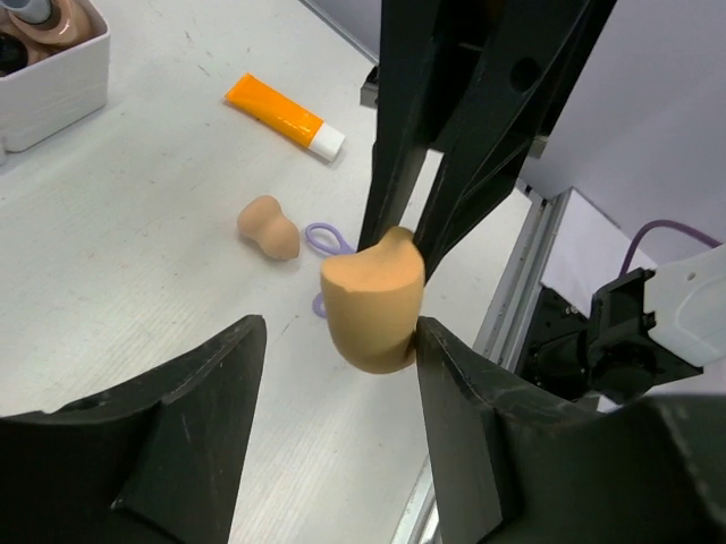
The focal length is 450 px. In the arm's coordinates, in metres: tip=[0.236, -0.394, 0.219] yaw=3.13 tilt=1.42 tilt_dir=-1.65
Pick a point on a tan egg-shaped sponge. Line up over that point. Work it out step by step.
Tan egg-shaped sponge: at (372, 300)
Spot straight below the gripper: (338, 326)
Offset right in the picture ≈ -0.001 m
Offset up in the picture ≈ -0.003 m
Picture right, in the arm's axes = (cos(yaw), sin(yaw)) = (cos(3.13), sin(3.13)) = (-1.000, 0.012)
Picture up, in the arm's axes = (-sin(yaw), cos(yaw)) = (-0.012, -1.000)
Move = offset right × picture right + offset up × picture up = -0.001 × (-1.000, 0.012) + (-0.003) × (-0.012, -1.000) = (0.001, 0.003) m
New position = tip + move = (0.236, -0.394) + (0.001, 0.003) = (0.237, -0.391) m
Distance to move = √(0.001² + 0.003²) = 0.003 m
Lined up before the move (within 0.02 m)? 0.003 < 0.02, so yes
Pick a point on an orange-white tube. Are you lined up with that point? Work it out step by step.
Orange-white tube: at (284, 113)
Spot straight below the gripper: (338, 326)
Offset right in the picture ≈ 0.007 m, ignoring height (the point only appears left of the landing spot because of the viewpoint)
Offset up in the picture ≈ 0.283 m
Picture right, in the arm's axes = (cos(yaw), sin(yaw)) = (cos(3.13), sin(3.13)) = (-1.000, 0.012)
Picture up, in the arm's axes = (-sin(yaw), cos(yaw)) = (-0.012, -1.000)
Move = offset right × picture right + offset up × picture up = 0.007 × (-1.000, 0.012) + 0.283 × (-0.012, -1.000) = (-0.010, -0.283) m
New position = tip + move = (0.236, -0.394) + (-0.010, -0.283) = (0.226, -0.677) m
Distance to move = √((-0.010)² + (-0.283)²) = 0.283 m
Lined up (within 0.02 m)? 0.283 ≥ 0.02, so no
